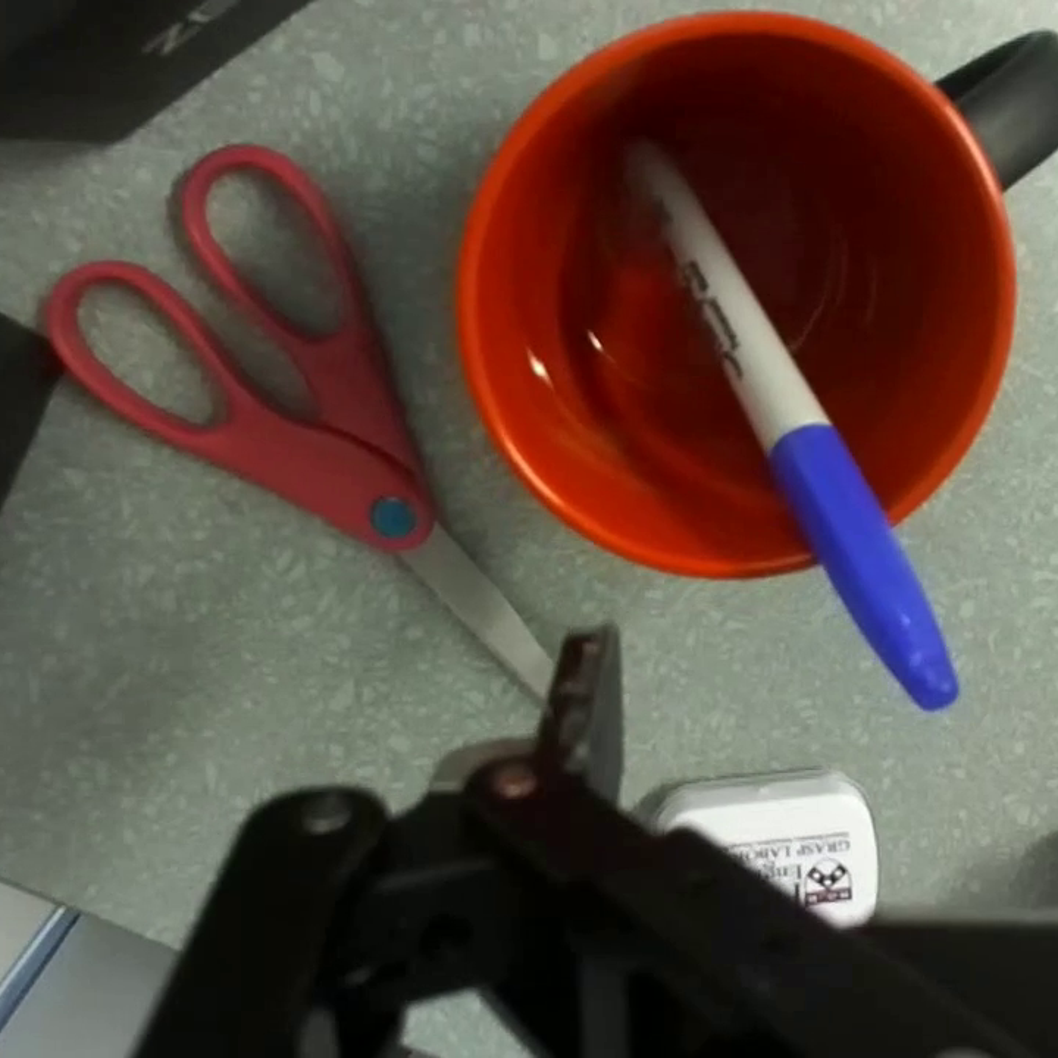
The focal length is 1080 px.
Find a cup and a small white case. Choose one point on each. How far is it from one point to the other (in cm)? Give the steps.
Cup: pixel (847, 159), depth ≈ 20.0 cm
Small white case: pixel (788, 817), depth ≈ 27.7 cm
Difference across the image ≈ 14.3 cm
Depth difference = 27.7 - 20.0 = 7.7 cm
Total distance = sqrt(difference across the image^2 + depth difference^2) = sqrt(14.3^2 + 7.7^2) = 16.2 cm
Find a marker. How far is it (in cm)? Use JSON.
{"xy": [828, 494], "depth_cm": 16.1}
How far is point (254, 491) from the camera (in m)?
0.25
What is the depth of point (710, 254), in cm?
19.3
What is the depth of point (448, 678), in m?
0.27
